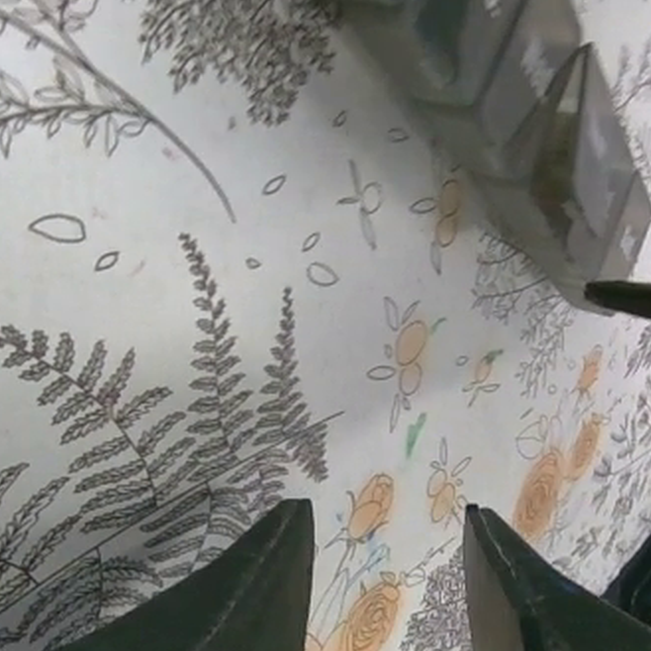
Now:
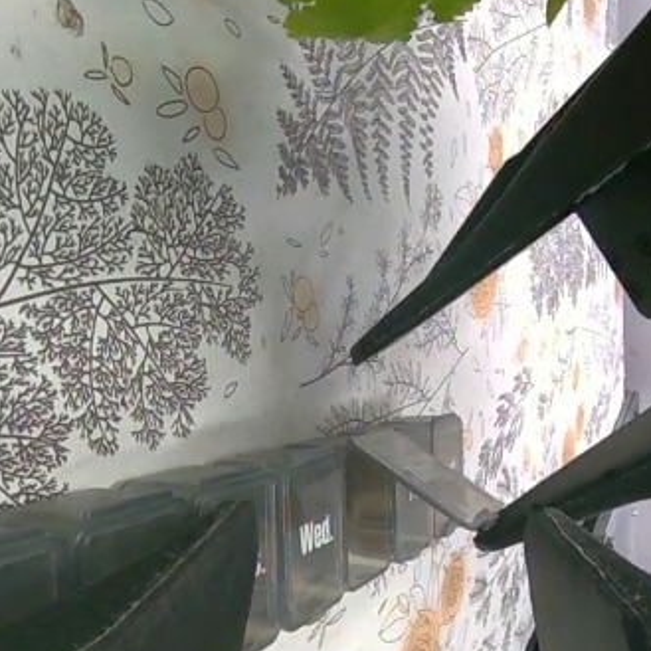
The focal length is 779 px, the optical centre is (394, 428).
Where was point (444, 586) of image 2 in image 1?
[577, 441]
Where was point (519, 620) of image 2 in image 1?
[623, 535]
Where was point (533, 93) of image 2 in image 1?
out of view
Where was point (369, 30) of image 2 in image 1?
out of view
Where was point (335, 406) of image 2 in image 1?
hidden
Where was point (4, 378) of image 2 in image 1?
out of view
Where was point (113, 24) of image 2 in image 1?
out of view
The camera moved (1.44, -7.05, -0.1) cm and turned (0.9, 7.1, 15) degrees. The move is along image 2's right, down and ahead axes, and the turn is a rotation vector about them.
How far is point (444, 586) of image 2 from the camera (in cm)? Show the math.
In image 1: (577, 441)
Lens distortion: small
With the camera's turn undone = (577, 441) rotated by (-0.9, -7.1, -15) degrees = (477, 418)
Shift in y = 418 - 586 = -168 px
Pixels from centre = 418 - 428 = -10 px
Depth = (focal length × move down - pixels from centre × move ahead) / shift = (779 × (-7.05) - (-10) × (-0.1)) / (-168) = (-5491.95 - 1) / (-168) = -5492.95 / (-168) = 32.7 cm
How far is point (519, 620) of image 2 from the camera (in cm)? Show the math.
In image 1: (623, 535)
Lens distortion: small
With the camera's turn undone = (623, 535) rotated by (-0.9, -7.1, -15) degrees = (543, 495)
Shift in y = 495 - 620 = -125 px
Pixels from centre = 495 - 428 = 67 px
Depth = (focal length × move down - pixels from centre × move ahead) / shift = (779 × (-7.05) - 67 × (-0.1)) / (-125) = (-5491.95 - (-6.7)) / (-125) = -5485.25 / (-125) = 43.9 cm
